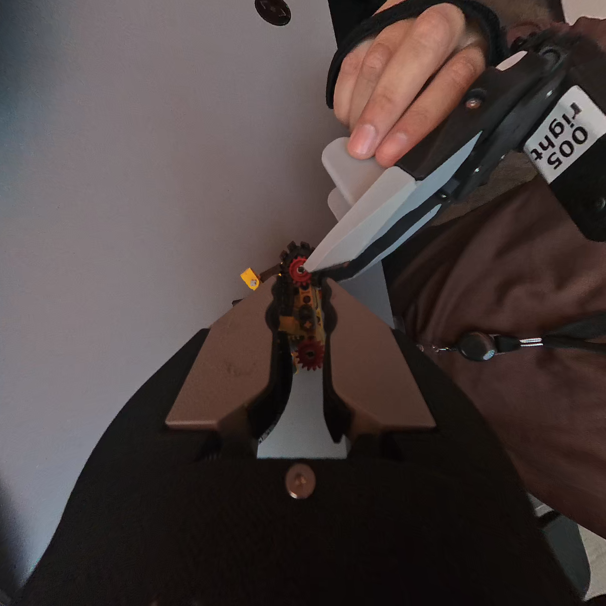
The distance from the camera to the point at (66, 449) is 15.5 cm.
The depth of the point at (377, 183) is 11.9 cm.
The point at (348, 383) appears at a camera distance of 7.4 cm.
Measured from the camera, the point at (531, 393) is 23.2 cm away.
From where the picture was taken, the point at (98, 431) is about 16.1 cm away.
